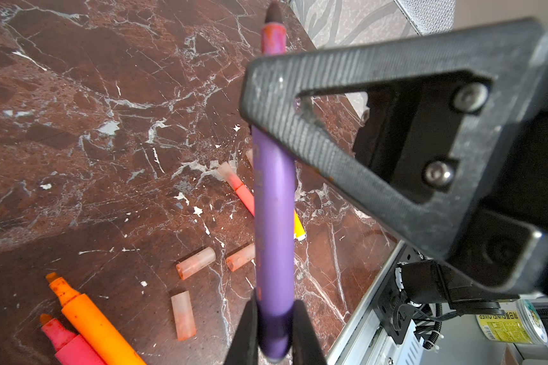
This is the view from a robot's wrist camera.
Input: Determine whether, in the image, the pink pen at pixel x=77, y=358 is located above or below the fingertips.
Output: below
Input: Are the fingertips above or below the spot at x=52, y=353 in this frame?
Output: above
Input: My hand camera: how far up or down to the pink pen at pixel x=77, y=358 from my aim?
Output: down by 7.6 cm
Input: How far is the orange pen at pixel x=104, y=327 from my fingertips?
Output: ~15.4 cm
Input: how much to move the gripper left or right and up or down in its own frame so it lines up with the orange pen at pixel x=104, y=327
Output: left by 12.9 cm; down by 7.2 cm
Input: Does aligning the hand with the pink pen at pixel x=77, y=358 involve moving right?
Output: no
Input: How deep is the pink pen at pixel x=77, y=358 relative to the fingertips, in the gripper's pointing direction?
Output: ~2.5 cm
